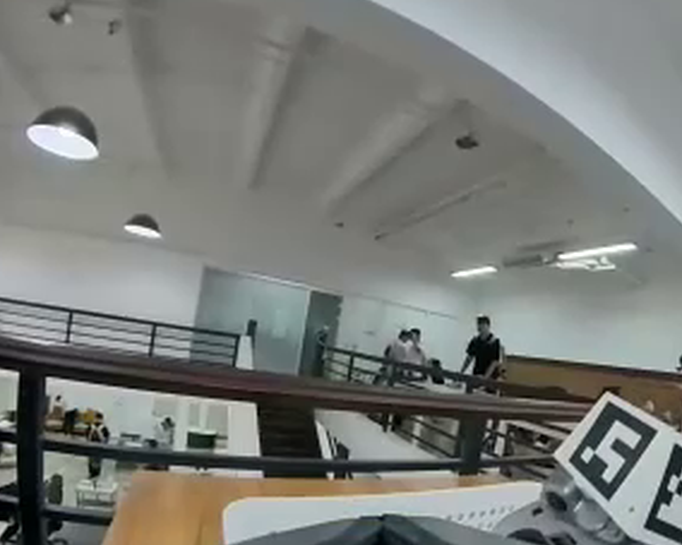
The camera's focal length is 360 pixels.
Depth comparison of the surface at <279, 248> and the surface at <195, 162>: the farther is the surface at <279, 248>.
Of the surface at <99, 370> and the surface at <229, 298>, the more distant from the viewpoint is the surface at <229, 298>.
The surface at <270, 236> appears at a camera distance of 6.92 m.
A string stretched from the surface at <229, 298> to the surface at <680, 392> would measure 7.49 m.
